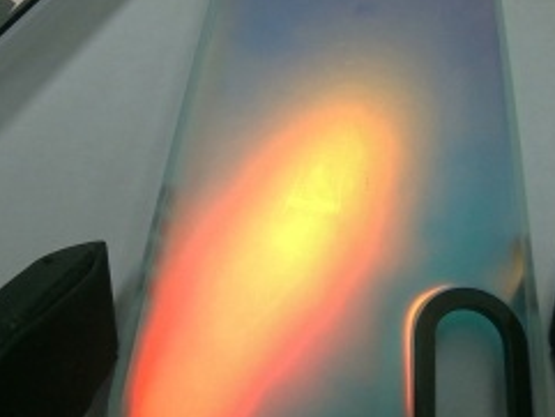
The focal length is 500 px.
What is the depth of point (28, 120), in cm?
12.2
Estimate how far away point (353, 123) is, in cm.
11.9
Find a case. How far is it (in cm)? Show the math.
Location: (337, 259)
Endpoints: (153, 231), (526, 231)
Span in pixels = 526 - 153 = 373 px
True span ~ 8.0 cm
Depth = focal length * true span / span in pixels = 500 * 8.0 / 373 = 10.7 cm
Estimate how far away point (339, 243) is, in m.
0.106
